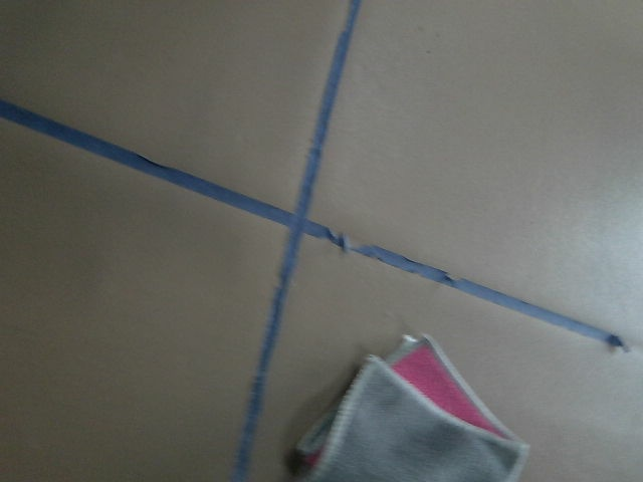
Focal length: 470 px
From this vantage point, how far off is point [501, 397] in inches? Round it. Digits only.
14

What distance is point [557, 412] from the camera at in inches? Round it. Digits only.
15

camera to point [246, 87] longer than camera to point [83, 316]?
yes

In this image, which is closer: point [594, 432] or point [368, 360]?
point [368, 360]

